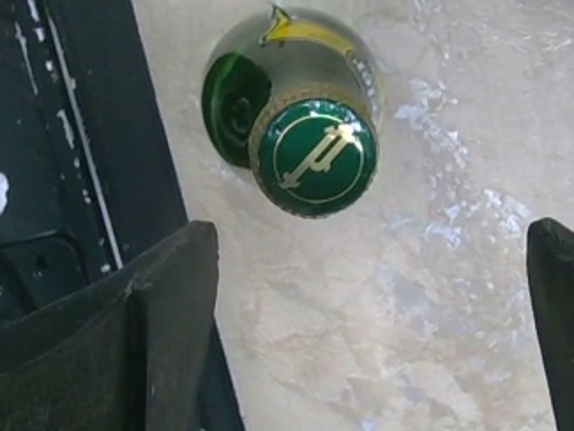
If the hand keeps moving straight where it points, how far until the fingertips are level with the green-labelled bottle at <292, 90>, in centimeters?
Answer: 2.1 centimeters
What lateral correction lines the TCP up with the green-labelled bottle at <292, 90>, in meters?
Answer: 0.017 meters left
